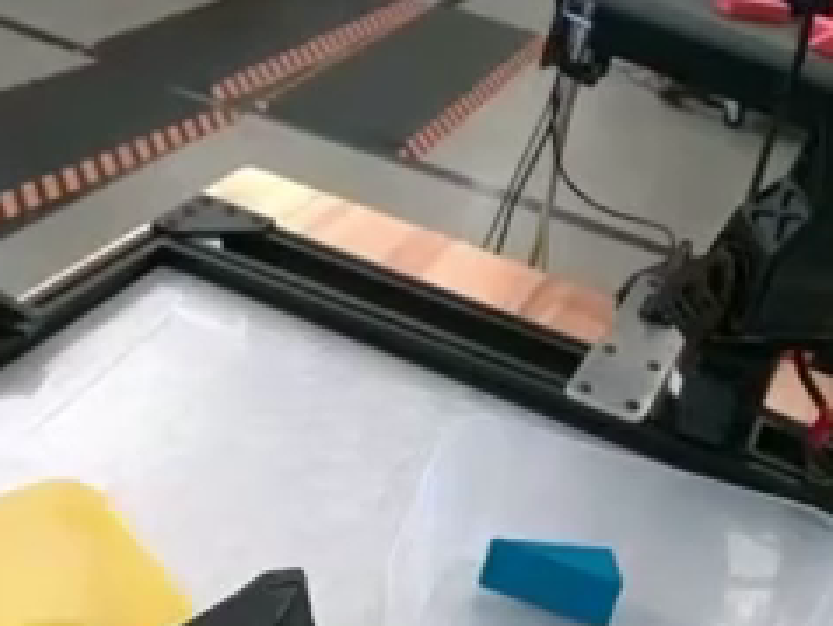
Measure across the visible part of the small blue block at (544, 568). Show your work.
Real span ≈ 6.5 cm
Edge pixels: (488, 550), (621, 594)
Span in the image = sqrt((621 - 488)^2 + (594 - 550)^2) = 140 px
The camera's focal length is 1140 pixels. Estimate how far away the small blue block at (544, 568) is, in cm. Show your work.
Depth = focal length * real span / span in the image = 1140 * 6.5 / 140 = 52.9 cm
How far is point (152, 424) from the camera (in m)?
0.600
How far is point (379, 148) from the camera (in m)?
2.962
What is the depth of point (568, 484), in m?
0.624
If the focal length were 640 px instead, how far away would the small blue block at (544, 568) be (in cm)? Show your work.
Depth = focal length * real span / span in the image = 640 * 6.5 / 140 = 29.7 cm
